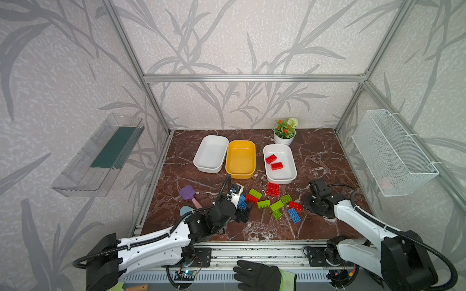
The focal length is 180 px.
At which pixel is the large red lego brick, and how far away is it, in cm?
(272, 189), 94.2 cm
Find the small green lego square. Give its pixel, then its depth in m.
(277, 214), 0.851 m
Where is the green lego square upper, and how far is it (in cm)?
(286, 198), 90.1 cm
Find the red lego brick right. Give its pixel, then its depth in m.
(269, 160), 1.039 m
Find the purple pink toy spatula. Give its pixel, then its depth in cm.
(187, 192), 94.0 cm
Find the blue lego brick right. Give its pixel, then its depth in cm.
(293, 213), 85.4 cm
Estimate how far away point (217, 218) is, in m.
0.561
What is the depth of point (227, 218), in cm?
57.5
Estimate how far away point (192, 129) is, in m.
1.237
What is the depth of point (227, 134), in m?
1.217
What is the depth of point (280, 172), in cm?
100.5
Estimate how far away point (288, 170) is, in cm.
102.6
